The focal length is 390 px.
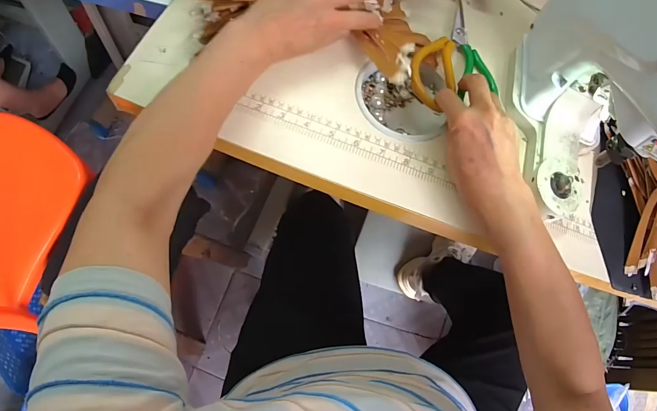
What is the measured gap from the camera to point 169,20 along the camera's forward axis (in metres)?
0.386

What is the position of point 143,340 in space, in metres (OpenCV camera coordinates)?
(-0.101, 0.078, 0.188)

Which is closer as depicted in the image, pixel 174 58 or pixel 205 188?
pixel 174 58

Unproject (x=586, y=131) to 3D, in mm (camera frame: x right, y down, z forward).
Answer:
(292, -73, 361)

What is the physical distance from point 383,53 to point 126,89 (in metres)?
0.275

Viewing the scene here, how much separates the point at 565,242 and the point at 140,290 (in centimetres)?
39.0

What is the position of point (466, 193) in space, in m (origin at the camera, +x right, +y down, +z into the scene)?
(0.117, -0.008, 0.316)

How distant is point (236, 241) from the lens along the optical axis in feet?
3.417

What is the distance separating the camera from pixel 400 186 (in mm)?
359

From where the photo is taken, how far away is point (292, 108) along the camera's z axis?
0.370m

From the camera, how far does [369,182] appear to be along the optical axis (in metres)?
0.361

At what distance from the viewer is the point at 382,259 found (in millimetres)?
1032

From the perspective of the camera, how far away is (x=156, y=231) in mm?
263

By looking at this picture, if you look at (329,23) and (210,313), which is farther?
(210,313)

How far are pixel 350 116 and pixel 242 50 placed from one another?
0.411ft

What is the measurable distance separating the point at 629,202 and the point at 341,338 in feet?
1.415

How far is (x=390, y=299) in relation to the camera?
42.16 inches

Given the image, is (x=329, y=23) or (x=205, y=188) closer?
(x=329, y=23)

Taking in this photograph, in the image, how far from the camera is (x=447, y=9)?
0.427m

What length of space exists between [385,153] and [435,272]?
2.067ft

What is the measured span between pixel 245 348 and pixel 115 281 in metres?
0.357
